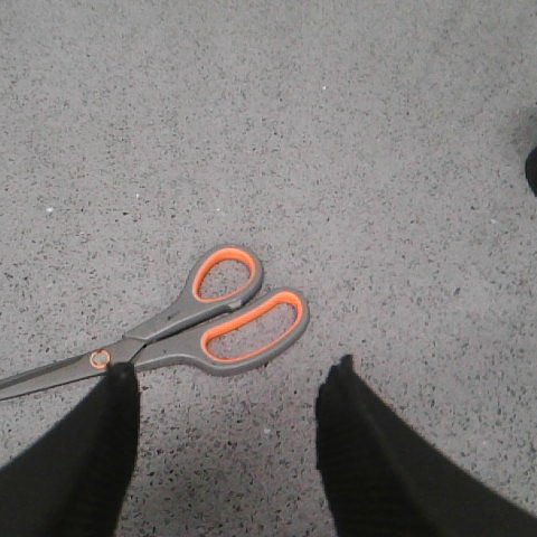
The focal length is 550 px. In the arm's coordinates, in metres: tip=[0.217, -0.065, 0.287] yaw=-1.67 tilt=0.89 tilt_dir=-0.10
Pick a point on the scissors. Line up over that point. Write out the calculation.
Scissors: pixel (172, 338)
Spot straight below the gripper: (216, 501)
Error right in the picture ≈ -0.027 m
Error up in the picture ≈ 0.082 m
Picture right, in the arm's axes = (cos(yaw), sin(yaw)) = (cos(-1.67), sin(-1.67)) = (-0.099, -0.995)
Picture up, in the arm's axes = (-sin(yaw), cos(yaw)) = (0.995, -0.099)
Move = error right · picture right + error up · picture up = -0.027 · (-0.099, -0.995) + 0.082 · (0.995, -0.099) = (0.084, 0.019) m
New position = tip + move = (0.217, -0.065) + (0.084, 0.019) = (0.301, -0.046) m
Length of the move = √(0.084² + 0.019²) = 0.086 m
Lined up to begin with (within 0.02 m)? 0.086 ≥ 0.02, so no
